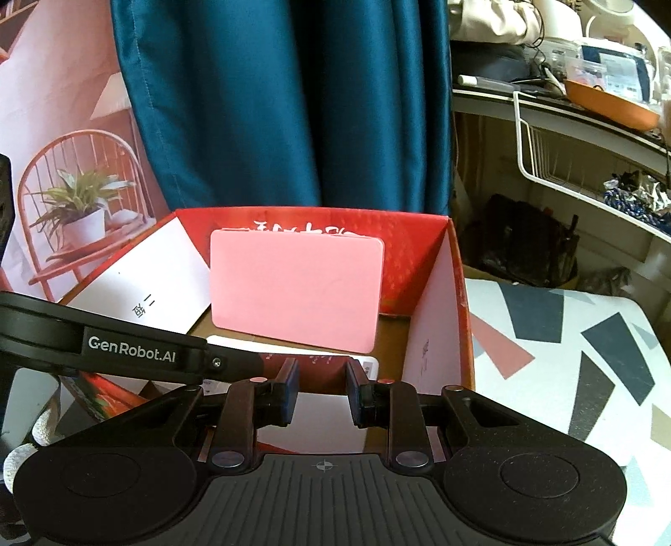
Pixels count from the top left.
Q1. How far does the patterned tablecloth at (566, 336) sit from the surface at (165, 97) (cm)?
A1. Around 58.9 centimeters.

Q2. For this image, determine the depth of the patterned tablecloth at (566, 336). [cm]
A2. Around 28.4 centimeters.

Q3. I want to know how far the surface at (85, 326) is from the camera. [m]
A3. Around 0.076 meters.

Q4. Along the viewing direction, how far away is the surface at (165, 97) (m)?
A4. Around 0.320 meters.

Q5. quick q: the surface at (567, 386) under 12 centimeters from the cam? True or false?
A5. False.

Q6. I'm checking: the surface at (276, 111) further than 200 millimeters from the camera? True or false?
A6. True.

